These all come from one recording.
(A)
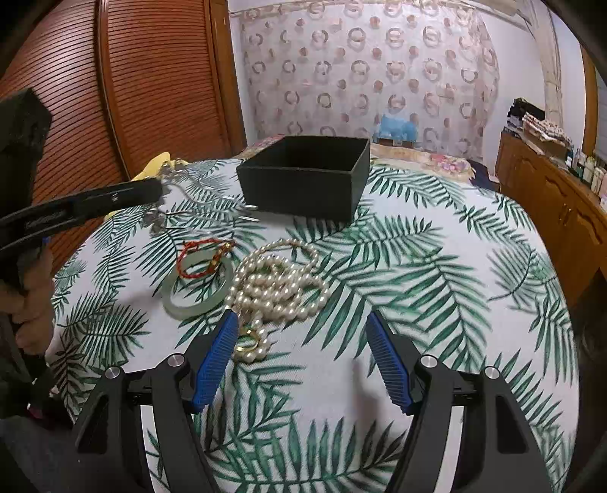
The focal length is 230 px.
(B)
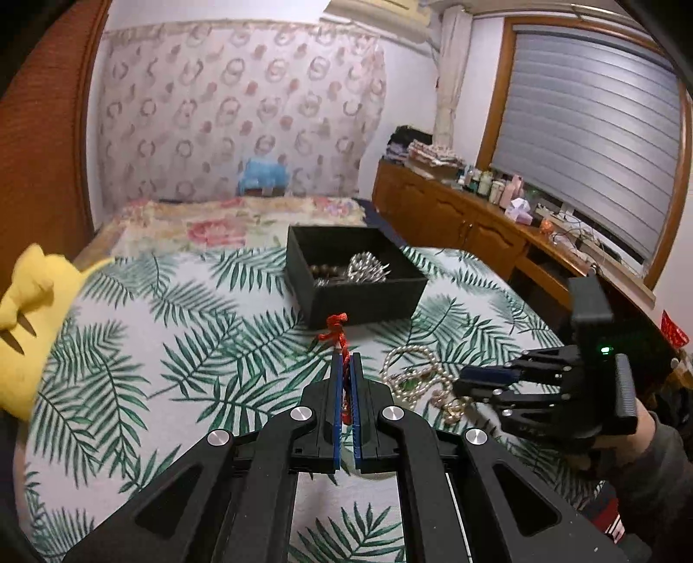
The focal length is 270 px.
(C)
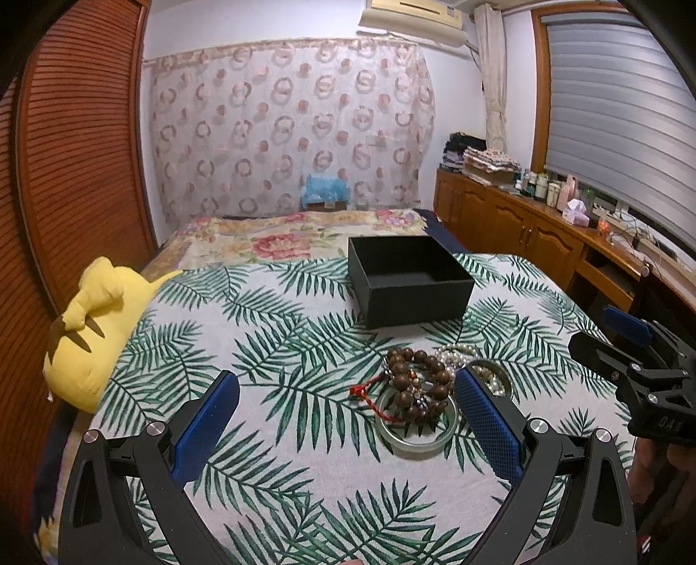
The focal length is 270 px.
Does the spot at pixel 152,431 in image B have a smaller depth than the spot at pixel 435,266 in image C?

Yes

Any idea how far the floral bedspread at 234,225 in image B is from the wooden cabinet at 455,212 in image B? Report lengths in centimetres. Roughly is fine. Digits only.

125

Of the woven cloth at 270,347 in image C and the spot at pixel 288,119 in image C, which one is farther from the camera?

spot at pixel 288,119 in image C

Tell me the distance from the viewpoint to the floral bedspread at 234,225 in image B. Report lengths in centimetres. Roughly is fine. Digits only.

108

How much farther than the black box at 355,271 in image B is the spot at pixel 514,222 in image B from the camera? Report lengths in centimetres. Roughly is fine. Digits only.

81

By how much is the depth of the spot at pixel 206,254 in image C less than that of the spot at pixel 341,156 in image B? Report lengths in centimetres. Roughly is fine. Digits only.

93

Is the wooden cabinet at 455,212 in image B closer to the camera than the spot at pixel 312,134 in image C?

Yes

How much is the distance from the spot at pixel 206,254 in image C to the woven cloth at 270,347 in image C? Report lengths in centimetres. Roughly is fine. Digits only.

98

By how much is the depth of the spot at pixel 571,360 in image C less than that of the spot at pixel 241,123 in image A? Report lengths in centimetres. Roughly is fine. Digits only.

186

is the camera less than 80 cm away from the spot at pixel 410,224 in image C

No

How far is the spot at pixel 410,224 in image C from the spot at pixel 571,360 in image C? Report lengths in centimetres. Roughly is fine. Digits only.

126

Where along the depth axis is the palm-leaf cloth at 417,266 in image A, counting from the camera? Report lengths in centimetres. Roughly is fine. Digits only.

18

